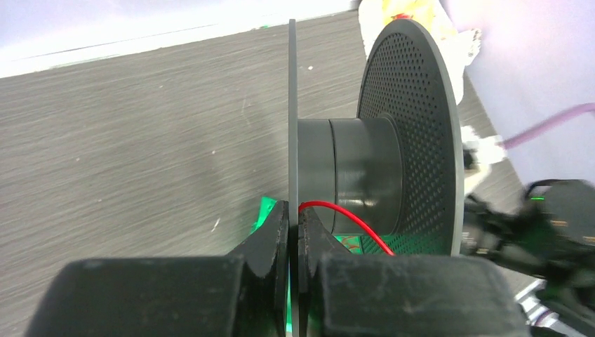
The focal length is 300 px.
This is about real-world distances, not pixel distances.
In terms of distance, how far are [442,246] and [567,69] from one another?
699mm

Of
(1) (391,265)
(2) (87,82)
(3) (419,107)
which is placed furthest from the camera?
(2) (87,82)

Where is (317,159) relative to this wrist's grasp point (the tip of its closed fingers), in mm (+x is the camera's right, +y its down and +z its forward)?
(14, -24, 25)

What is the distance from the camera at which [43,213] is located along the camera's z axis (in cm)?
43.4

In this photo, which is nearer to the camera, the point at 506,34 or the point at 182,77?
the point at 182,77

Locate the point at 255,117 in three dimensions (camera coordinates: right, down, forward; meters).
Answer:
(-0.077, -0.097, 0.559)

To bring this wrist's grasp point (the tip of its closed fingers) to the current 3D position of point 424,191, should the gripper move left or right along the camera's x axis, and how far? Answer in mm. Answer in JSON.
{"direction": "right", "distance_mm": 64}

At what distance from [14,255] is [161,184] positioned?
20.8cm

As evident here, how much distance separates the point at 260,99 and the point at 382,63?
1.296 feet

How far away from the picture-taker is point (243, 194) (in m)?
0.522

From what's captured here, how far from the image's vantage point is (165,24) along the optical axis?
1.763 feet

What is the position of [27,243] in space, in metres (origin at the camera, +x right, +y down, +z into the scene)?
(-0.378, 0.103, 0.421)

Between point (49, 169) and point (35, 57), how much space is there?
0.186 meters

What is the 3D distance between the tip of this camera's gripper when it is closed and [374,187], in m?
0.055

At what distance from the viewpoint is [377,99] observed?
21.2 cm

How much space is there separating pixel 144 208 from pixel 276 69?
34.8 centimetres

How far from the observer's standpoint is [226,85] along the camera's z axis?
55.8 cm

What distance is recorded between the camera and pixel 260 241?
9.2 centimetres

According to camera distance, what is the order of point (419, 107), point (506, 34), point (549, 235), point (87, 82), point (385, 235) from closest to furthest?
point (419, 107), point (385, 235), point (549, 235), point (87, 82), point (506, 34)

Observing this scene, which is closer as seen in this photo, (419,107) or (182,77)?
(419,107)

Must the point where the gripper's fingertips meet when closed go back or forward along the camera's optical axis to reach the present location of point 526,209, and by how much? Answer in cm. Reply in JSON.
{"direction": "forward", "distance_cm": 11.5}

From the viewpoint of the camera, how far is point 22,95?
461 mm

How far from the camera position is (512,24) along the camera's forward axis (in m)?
0.647

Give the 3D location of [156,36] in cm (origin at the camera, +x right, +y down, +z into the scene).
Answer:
(-25.4, -24.2, 54.2)

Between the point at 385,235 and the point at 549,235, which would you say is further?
the point at 549,235

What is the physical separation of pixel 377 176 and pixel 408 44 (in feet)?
0.244

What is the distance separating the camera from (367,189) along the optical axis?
17.8 centimetres
